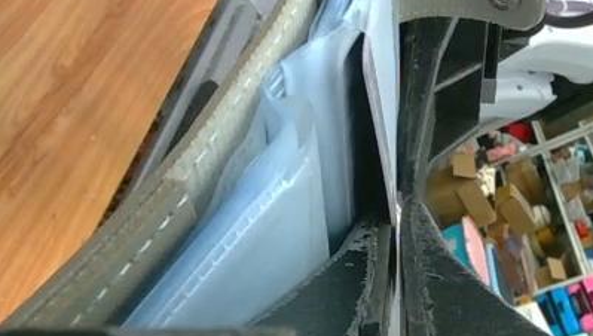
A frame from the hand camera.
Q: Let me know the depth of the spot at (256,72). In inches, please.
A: Roughly 3.8 in
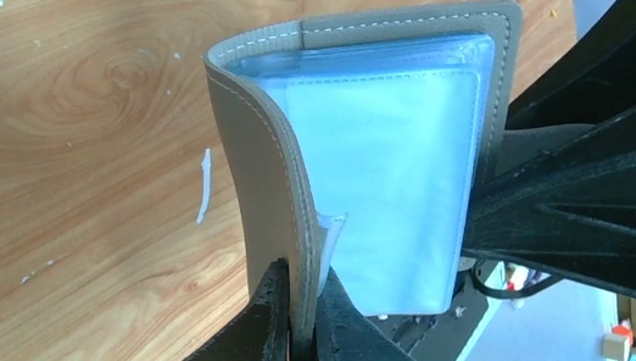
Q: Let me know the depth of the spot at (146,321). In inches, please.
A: Roughly 8.4 in
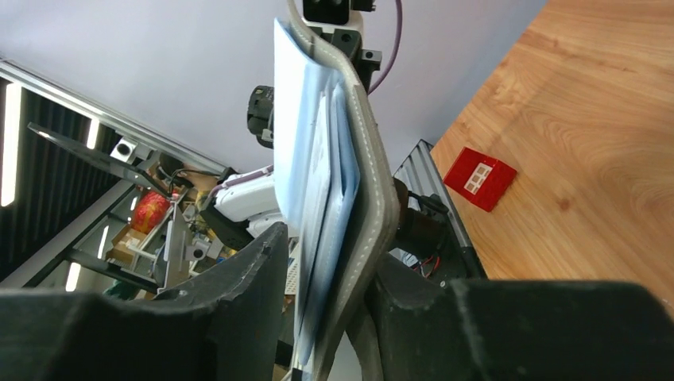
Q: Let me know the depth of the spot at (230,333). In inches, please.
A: Roughly 2.6 in
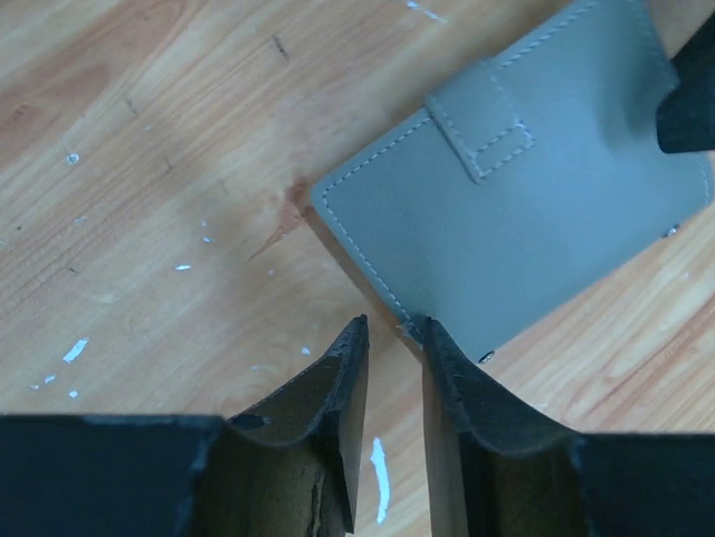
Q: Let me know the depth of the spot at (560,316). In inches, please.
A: Roughly 6.9 in
